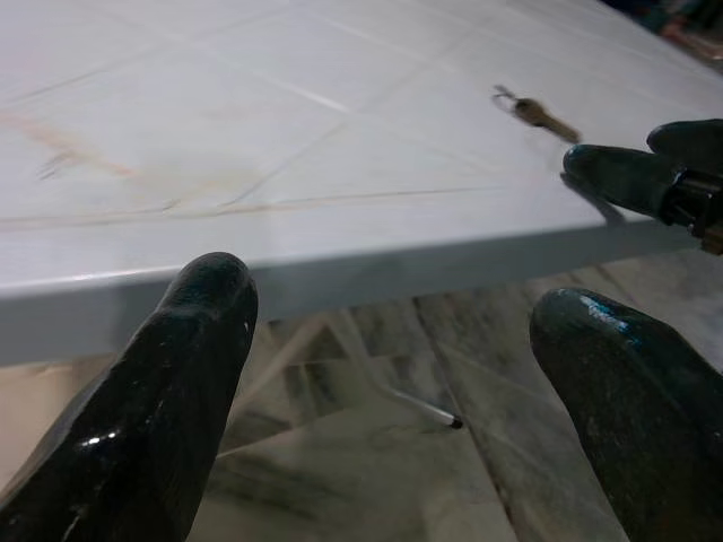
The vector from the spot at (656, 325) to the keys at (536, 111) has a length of 9.6 inches.
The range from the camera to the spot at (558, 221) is 8.8 inches.
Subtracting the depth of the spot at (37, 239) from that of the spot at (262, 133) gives 2.5 inches.
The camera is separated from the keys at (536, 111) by 11.2 inches.
